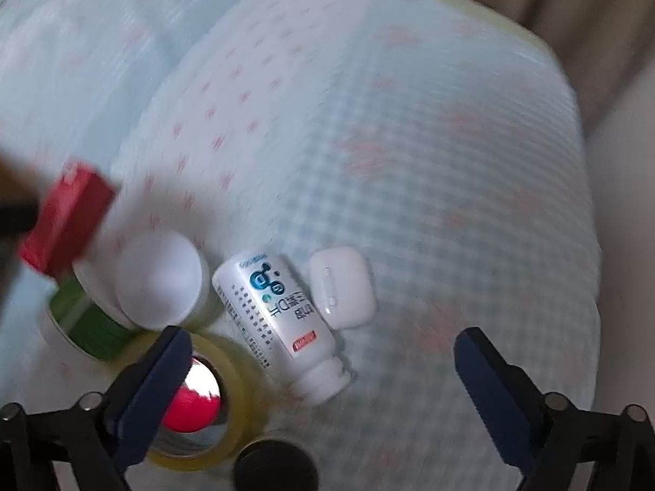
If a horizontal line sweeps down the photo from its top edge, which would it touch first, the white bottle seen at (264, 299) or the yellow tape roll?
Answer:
the white bottle
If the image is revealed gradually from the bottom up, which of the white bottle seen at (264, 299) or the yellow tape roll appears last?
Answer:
the white bottle
